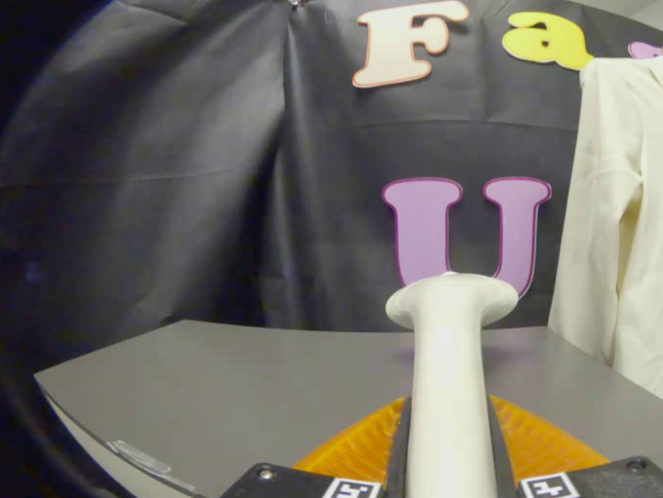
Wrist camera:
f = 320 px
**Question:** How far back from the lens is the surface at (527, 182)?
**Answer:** Somewhere near 50.3 centimetres.

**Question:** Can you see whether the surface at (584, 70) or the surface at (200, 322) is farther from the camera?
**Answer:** That would be the surface at (200, 322).

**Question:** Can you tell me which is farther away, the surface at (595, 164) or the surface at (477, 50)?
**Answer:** The surface at (477, 50) is the more distant one.

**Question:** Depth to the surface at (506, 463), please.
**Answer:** 6.6 centimetres or so.

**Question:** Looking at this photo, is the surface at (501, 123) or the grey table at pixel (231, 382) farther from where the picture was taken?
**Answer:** That would be the surface at (501, 123).

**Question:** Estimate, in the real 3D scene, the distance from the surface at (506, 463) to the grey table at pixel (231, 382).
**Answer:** approx 24.1 centimetres

